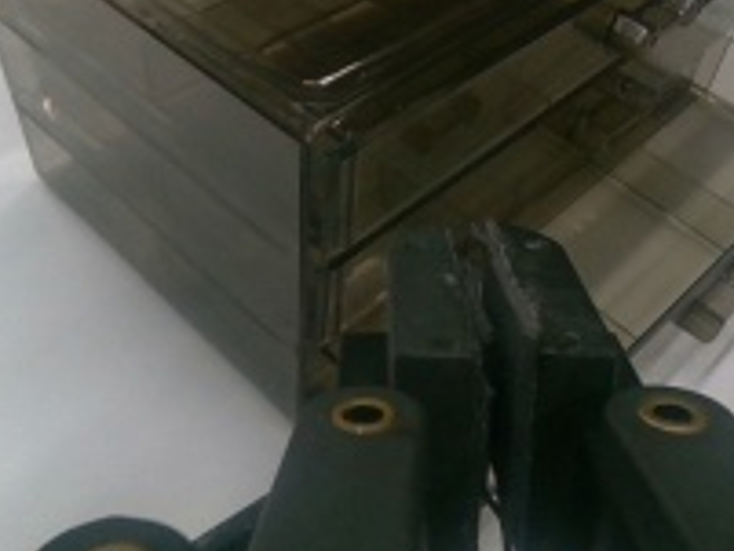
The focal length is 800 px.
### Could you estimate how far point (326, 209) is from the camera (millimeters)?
Approx. 154 mm.

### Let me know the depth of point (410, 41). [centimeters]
Approx. 16.0 cm.

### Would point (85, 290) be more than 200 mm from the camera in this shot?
Yes.

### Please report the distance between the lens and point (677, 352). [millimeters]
Approx. 245 mm.

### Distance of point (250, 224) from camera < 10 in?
Yes.

